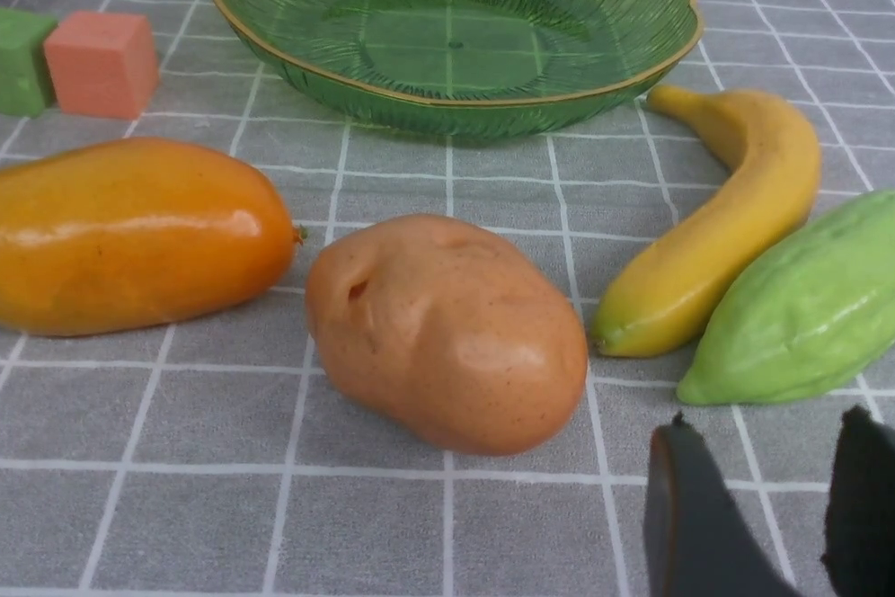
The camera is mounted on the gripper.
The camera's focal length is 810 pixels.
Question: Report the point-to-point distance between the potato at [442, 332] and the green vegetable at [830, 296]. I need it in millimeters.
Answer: 129

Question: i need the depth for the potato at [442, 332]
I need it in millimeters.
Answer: 218

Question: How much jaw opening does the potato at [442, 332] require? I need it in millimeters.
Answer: 89

